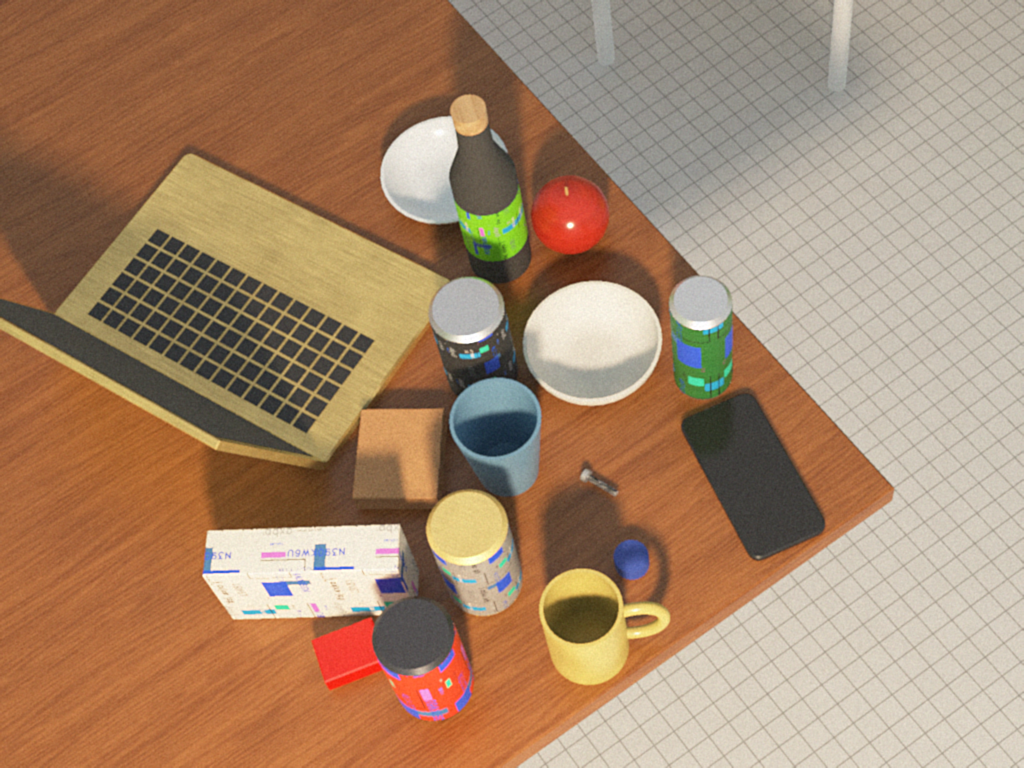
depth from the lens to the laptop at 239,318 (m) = 1.64
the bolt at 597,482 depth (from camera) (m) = 1.52
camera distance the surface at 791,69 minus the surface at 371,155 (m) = 1.09
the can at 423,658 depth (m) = 1.34
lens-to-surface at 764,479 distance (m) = 1.50
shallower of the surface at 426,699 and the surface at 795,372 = surface at 426,699
